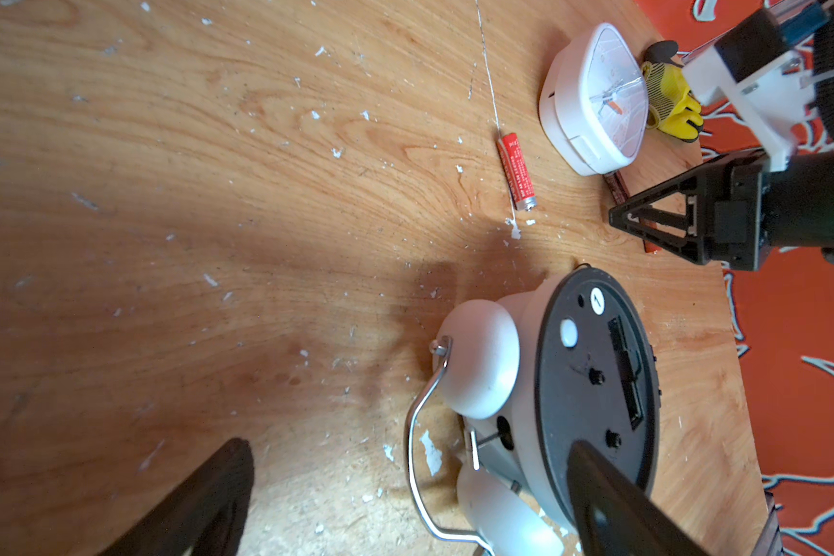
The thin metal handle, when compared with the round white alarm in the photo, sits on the left.
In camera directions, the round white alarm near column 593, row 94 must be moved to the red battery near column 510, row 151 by 76 mm left, 54 mm down and 37 mm back.
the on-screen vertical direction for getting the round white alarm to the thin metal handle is down
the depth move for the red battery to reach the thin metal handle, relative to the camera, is closer
